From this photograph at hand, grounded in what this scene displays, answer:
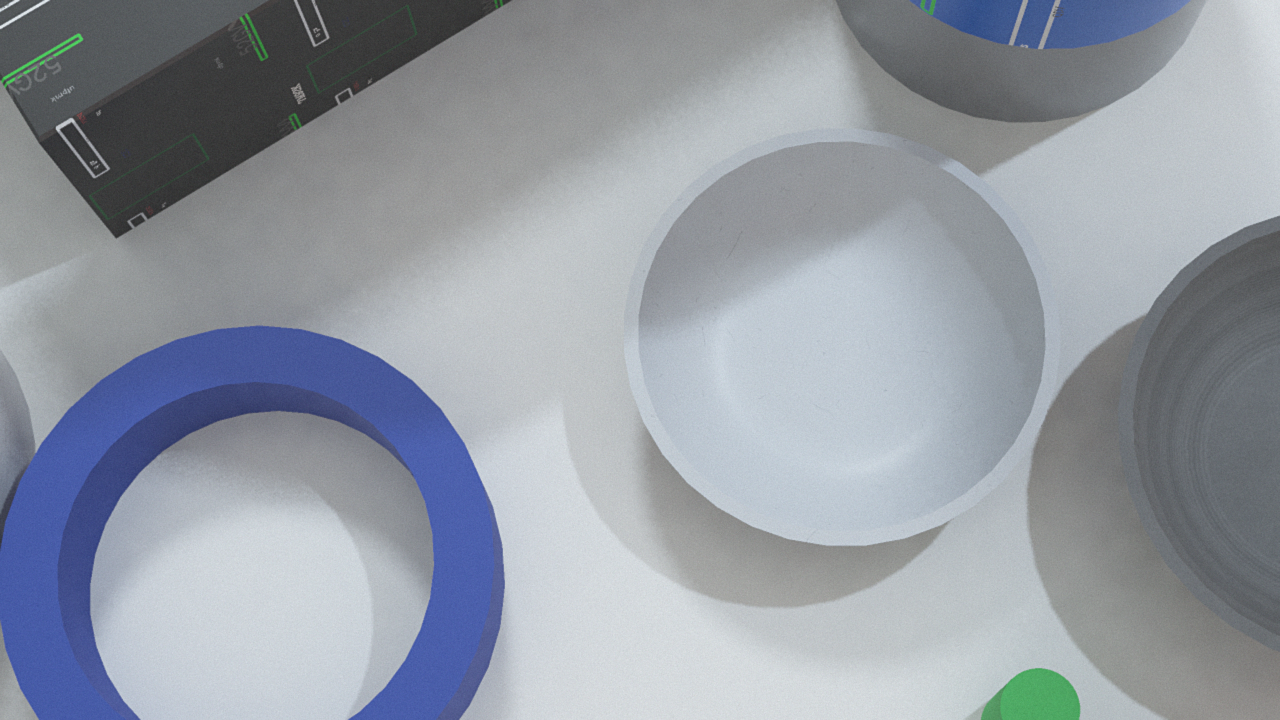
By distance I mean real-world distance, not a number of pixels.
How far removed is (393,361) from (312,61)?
6.7 cm

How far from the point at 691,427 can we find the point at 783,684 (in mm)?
57

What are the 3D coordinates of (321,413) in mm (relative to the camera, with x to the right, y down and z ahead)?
(-68, 11, 462)

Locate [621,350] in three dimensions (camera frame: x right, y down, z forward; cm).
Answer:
(-0.4, -0.2, 46.8)

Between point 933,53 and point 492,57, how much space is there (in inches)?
3.94

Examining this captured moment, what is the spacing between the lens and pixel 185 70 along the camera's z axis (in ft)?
1.414

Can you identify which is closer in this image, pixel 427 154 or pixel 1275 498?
pixel 1275 498

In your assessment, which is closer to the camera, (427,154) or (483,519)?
(483,519)

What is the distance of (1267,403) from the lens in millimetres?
456

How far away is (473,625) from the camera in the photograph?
428 millimetres

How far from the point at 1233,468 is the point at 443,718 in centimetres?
17.2

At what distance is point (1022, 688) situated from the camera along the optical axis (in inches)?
16.30

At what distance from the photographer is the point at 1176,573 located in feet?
1.387

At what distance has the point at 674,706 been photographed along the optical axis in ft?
1.464

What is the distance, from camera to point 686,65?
1.592ft

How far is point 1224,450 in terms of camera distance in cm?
45.4
